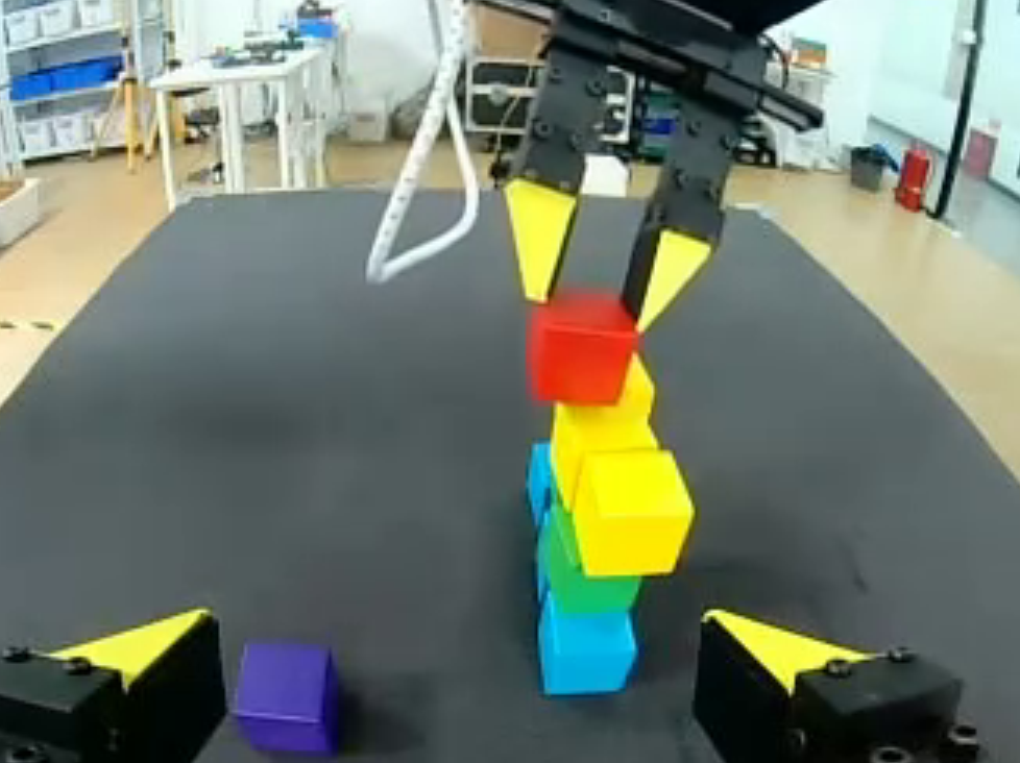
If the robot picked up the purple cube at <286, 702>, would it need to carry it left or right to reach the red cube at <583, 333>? right
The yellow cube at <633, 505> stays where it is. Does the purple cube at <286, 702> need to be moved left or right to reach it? right
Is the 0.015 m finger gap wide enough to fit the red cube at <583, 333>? no
